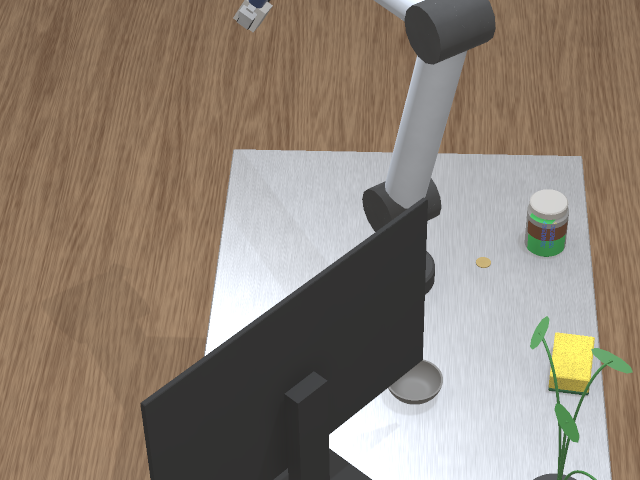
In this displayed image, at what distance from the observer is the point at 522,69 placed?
420.3 cm

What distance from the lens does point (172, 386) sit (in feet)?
6.617

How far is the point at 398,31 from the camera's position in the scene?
433.0 cm

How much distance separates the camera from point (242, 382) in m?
2.128

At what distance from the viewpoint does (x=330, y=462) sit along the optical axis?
2.477 m

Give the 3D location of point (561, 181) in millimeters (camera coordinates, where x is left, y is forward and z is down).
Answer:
(-417, 2942, -101)

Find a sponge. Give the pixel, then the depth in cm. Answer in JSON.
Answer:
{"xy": [572, 363], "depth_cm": 257.8}

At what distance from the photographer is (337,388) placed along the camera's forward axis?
231.6 centimetres

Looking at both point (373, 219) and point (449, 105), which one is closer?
point (449, 105)

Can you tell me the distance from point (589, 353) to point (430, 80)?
1.708 feet

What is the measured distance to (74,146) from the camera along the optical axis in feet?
13.175

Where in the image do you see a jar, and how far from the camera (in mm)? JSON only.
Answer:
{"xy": [547, 223], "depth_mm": 2746}

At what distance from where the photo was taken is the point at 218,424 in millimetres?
2134

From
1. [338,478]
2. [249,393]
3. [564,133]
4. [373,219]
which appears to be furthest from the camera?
[564,133]

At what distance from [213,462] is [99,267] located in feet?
5.230

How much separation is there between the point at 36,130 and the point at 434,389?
1.779 meters

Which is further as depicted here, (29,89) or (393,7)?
(29,89)

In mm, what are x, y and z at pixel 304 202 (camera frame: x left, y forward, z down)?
(27, 2914, -64)

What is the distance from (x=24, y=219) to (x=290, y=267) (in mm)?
1206
